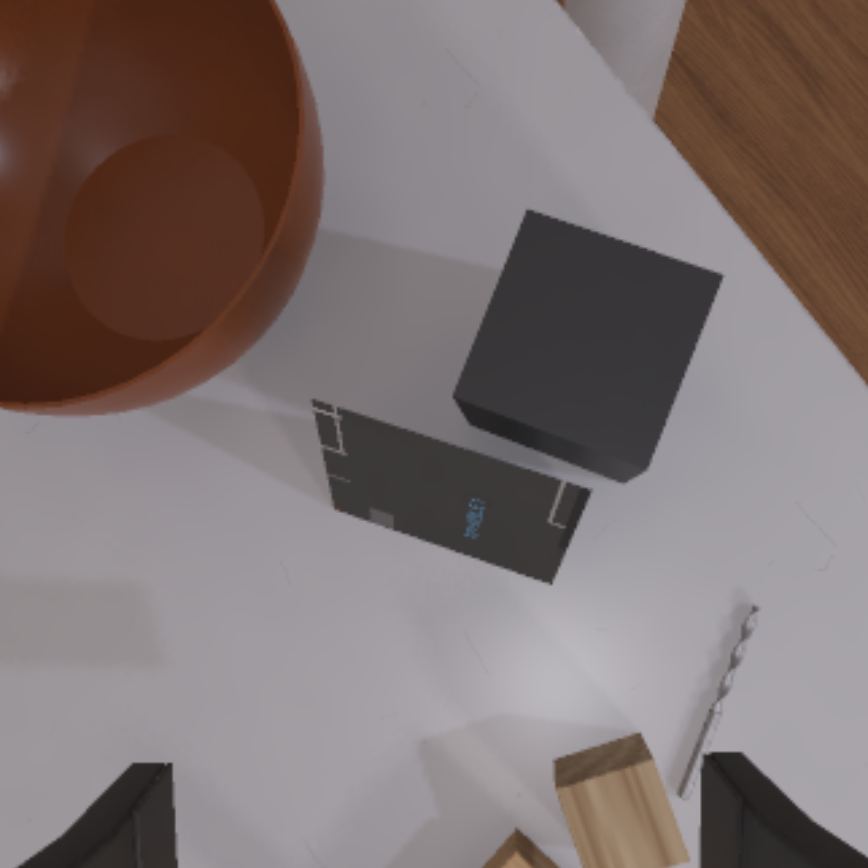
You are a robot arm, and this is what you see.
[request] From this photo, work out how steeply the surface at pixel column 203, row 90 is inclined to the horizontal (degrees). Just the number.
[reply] 43
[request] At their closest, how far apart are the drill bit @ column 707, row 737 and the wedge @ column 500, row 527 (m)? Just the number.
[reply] 0.060
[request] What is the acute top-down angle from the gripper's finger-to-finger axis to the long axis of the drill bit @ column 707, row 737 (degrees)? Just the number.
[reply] 67
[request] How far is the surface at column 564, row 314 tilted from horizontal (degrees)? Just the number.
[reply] 0
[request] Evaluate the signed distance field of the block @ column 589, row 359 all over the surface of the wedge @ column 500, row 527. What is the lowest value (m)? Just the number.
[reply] 0.010
